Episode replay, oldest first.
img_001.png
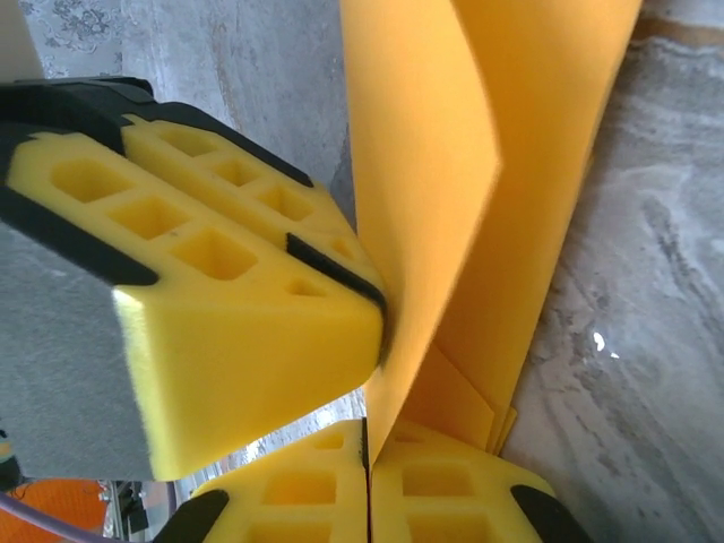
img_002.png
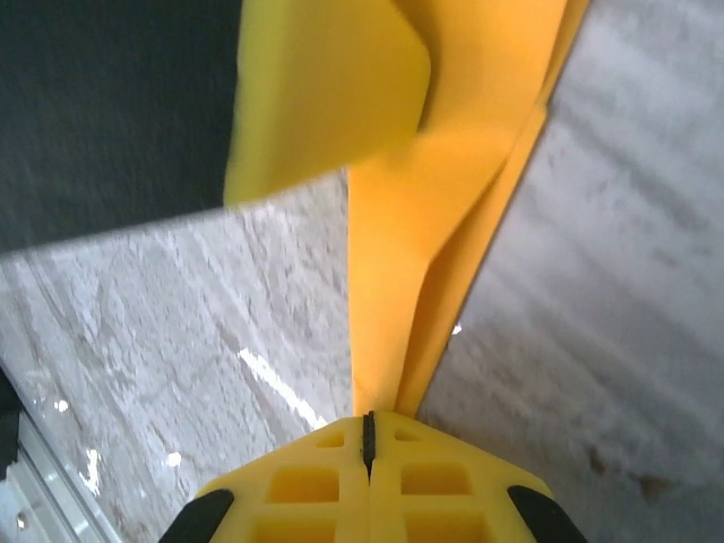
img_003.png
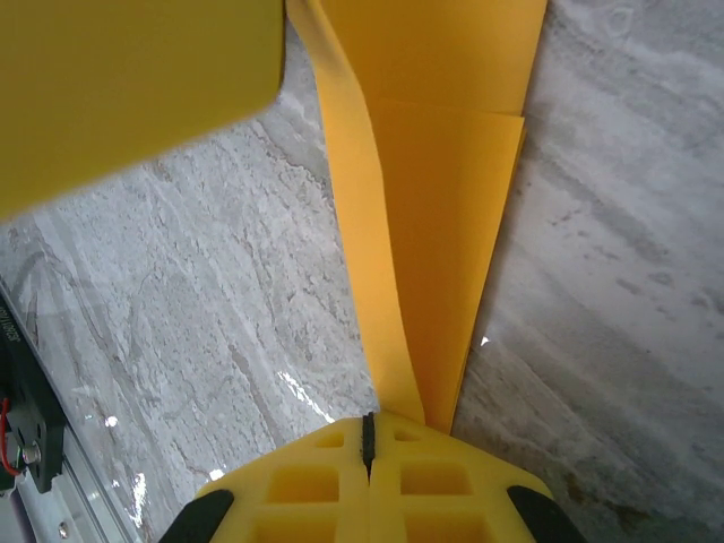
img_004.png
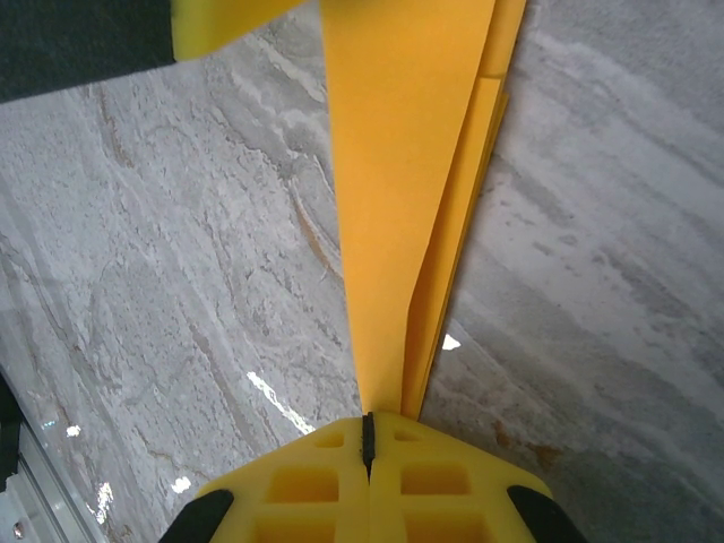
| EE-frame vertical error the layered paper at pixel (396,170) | 2.1 inches up |
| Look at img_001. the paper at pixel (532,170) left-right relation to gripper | right |
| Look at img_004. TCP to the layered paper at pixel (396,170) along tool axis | 0.5 inches |
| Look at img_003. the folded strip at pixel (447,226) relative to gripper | 0.5 inches to the right, 1.8 inches up, 0.2 inches forward |
